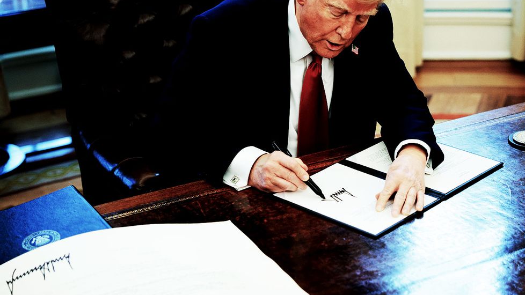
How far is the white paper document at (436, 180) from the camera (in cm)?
144.4
